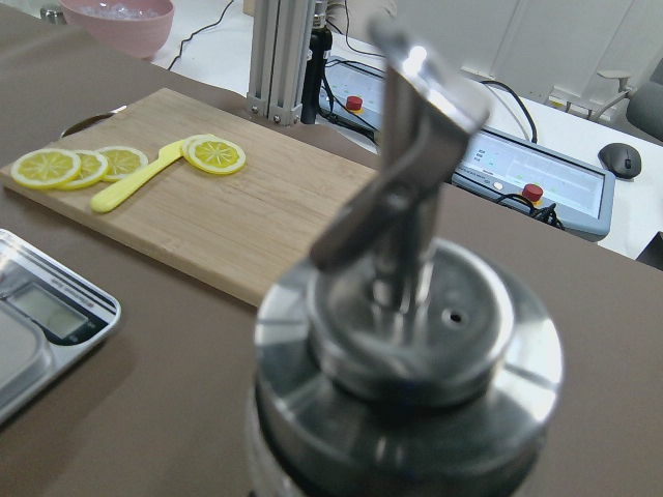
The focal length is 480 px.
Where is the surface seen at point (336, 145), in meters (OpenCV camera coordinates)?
(0.004, -0.125, 0.590)

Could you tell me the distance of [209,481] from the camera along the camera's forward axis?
0.28 m

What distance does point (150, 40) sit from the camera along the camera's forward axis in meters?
0.88

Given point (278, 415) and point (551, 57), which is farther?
point (551, 57)

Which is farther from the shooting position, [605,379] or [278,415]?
[605,379]

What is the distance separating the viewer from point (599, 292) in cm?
48.5

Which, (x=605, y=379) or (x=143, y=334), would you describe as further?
(x=605, y=379)

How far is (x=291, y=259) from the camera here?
41.6 centimetres

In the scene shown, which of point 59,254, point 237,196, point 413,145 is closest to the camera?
point 413,145

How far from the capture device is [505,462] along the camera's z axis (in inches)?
4.64

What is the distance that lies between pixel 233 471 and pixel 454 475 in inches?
8.45

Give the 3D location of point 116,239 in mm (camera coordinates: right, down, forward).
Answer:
(-186, -6, 413)

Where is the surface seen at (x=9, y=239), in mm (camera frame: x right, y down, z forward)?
(-249, -6, 369)

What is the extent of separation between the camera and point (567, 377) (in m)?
0.40

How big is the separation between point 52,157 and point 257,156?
0.644 feet

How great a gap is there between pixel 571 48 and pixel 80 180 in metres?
2.23

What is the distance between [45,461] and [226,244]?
0.20 m

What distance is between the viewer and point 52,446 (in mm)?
284

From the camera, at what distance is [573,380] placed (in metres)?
0.39

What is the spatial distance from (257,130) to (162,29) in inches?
18.52

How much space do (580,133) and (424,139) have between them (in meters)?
1.08

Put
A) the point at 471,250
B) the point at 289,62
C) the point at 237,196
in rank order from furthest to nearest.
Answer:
the point at 289,62 → the point at 471,250 → the point at 237,196

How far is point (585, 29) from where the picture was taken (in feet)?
6.62
